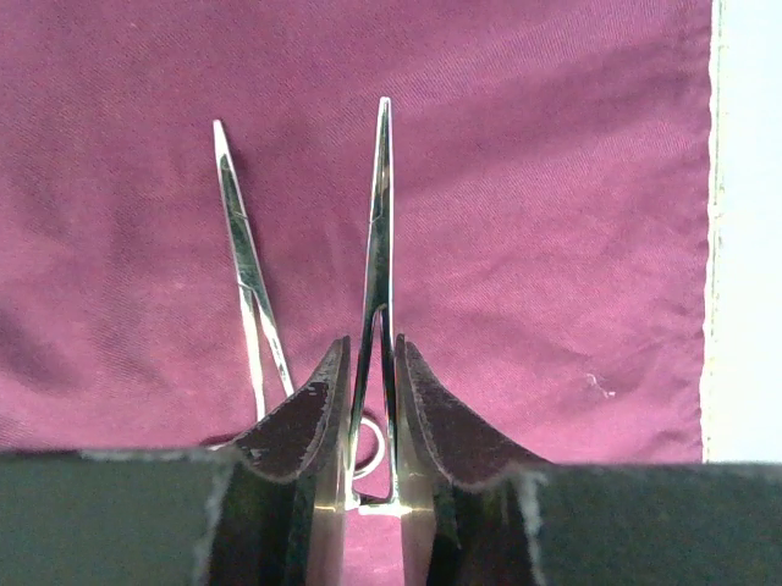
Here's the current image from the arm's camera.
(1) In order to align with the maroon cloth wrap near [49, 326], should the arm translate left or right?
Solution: left
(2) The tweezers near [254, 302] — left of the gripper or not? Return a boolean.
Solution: true
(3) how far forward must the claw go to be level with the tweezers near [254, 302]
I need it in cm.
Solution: 1.1
